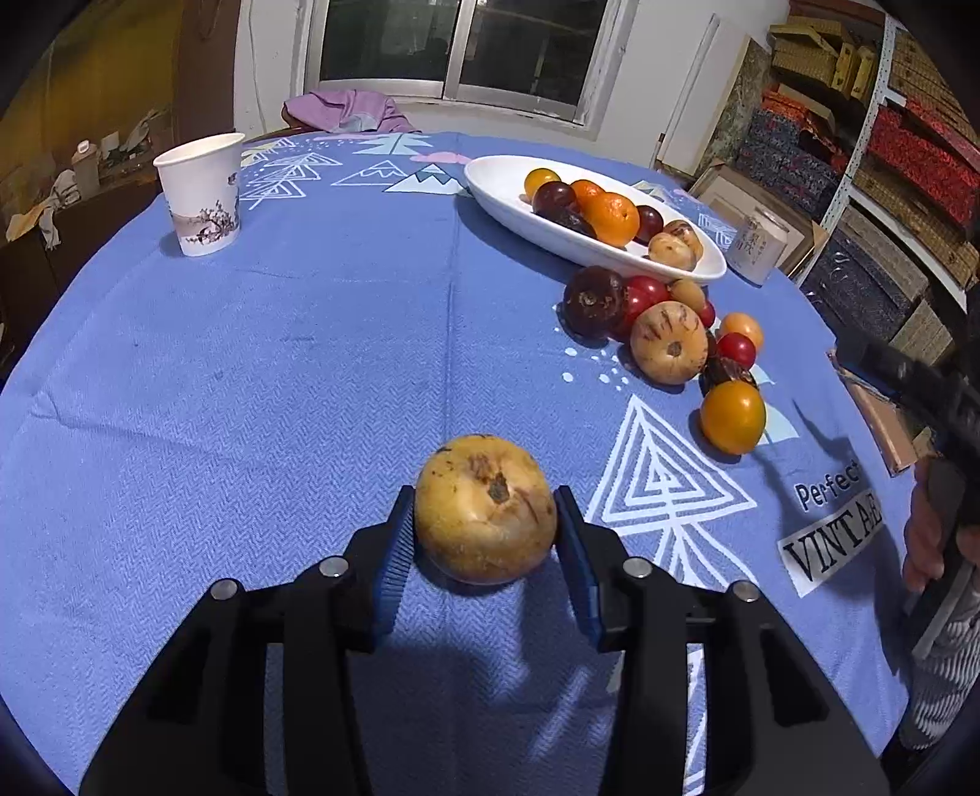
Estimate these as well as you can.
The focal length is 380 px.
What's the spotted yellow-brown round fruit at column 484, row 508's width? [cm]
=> Around 4 cm, I'd say.
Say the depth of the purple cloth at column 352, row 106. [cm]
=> Around 77 cm.
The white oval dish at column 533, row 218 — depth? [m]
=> The camera is 0.22 m from the white oval dish at column 533, row 218.
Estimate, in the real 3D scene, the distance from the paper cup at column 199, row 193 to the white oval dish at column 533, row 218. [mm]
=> 234 mm or so.
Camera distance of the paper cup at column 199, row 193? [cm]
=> The paper cup at column 199, row 193 sits about 17 cm away.
